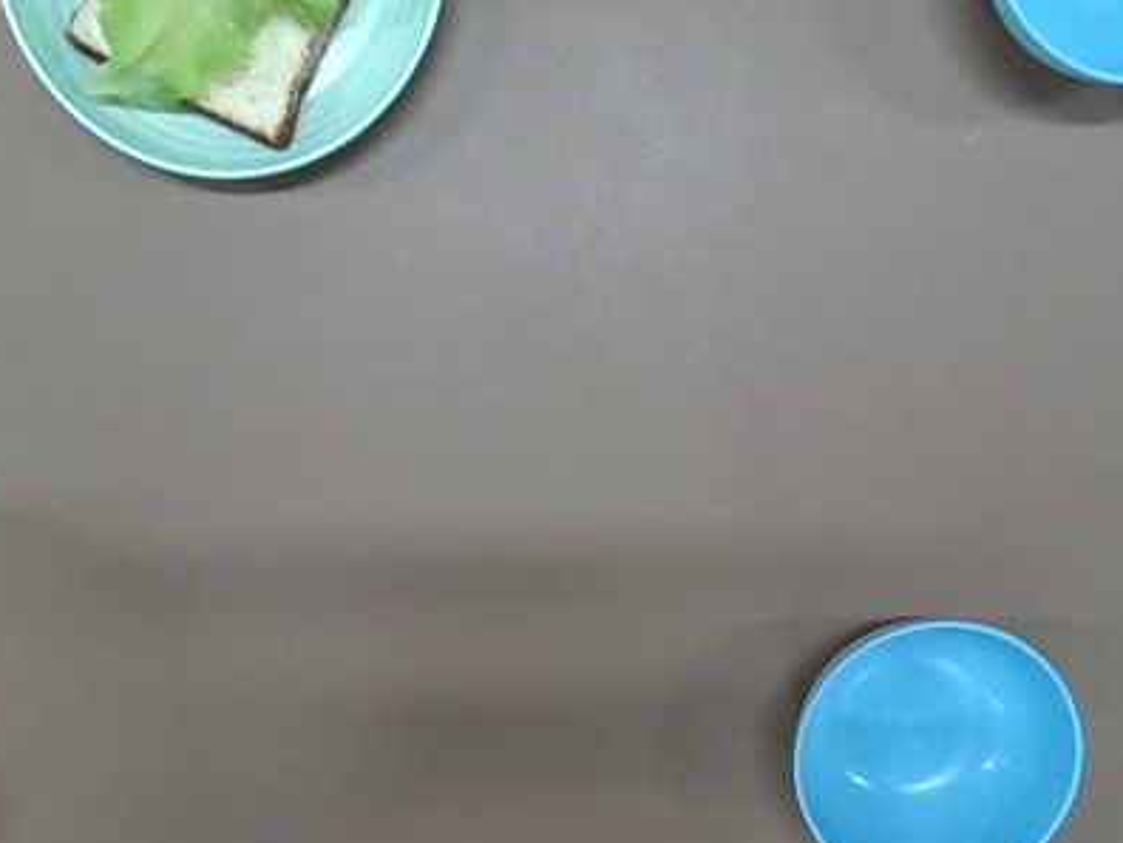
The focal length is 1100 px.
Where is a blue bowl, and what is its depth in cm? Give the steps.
Position in the image: (937, 742)
Edge pixels: (795, 757), (1081, 757)
Span in pixels = 1081 - 795 = 286 px
Real span ~ 13.2 cm
Distance from the camera = focal length * real span / span in pixels = 1100 * 13.2 / 286 = 50.8 cm
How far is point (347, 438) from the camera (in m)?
0.534
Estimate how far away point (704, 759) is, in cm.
56.2
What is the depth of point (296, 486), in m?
0.538
